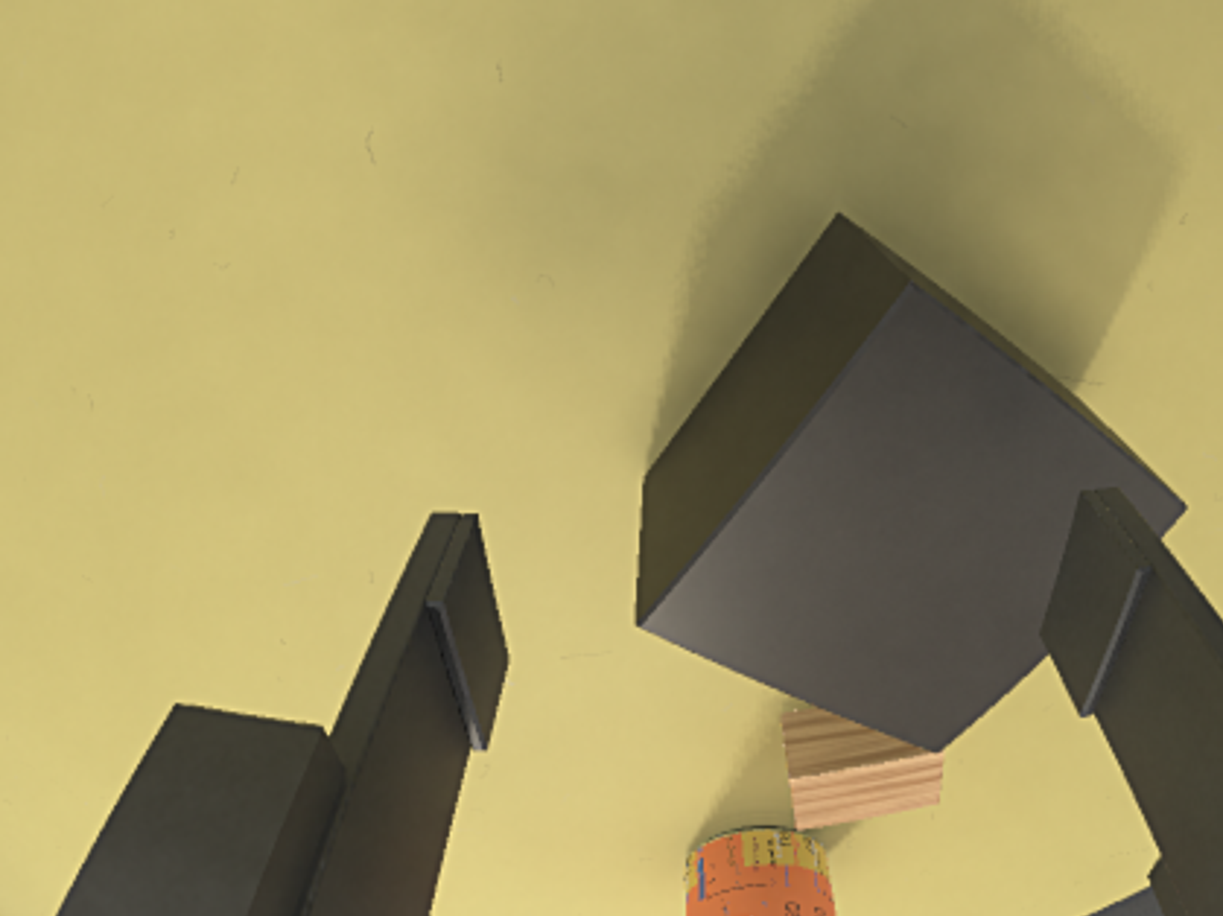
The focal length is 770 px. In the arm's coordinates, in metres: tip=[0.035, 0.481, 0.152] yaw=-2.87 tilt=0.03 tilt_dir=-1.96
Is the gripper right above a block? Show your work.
Block: at (853, 771)
Spot straight below the gripper: (732, 325)
Error right in the image ≈ 0.033 m
Error up in the image ≈ -0.122 m
Image right, in the arm's axes = (cos(yaw), sin(yaw)) = (cos(-2.87), sin(-2.87)) = (-0.963, -0.268)
Image up, in the arm's axes = (-sin(yaw), cos(yaw)) = (0.268, -0.963)
Move = error right × image right + error up × image up = 0.033 × (-0.963, -0.268) + (-0.122) × (0.268, -0.963) = (-0.064, 0.109) m
Goal = tip + move = (0.035, 0.481) + (-0.064, 0.109) = (-0.029, 0.590) m
Distance to move = √((-0.064)² + 0.109²) = 0.126 m
Lined up (within 0.02 m)? 0.126 ≥ 0.02, so no
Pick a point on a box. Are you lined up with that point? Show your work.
Box: at (874, 500)
Spot straight below the gripper: (732, 325)
Error right in the image ≈ 0.020 m
Error up in the image ≈ -0.012 m
Image right, in the arm's axes = (cos(yaw), sin(yaw)) = (cos(-2.87), sin(-2.87)) = (-0.963, -0.268)
Image up, in the arm's axes = (-sin(yaw), cos(yaw)) = (0.268, -0.963)
Move = error right × image right + error up × image up = 0.020 × (-0.963, -0.268) + (-0.012) × (0.268, -0.963) = (-0.022, 0.006) m
Goal = tip + move = (0.035, 0.481) + (-0.022, 0.006) = (0.013, 0.487) m
Distance to move = √((-0.022)² + 0.006²) = 0.023 m
Lined up (within 0.02 m)? 0.023 ≥ 0.02, so no
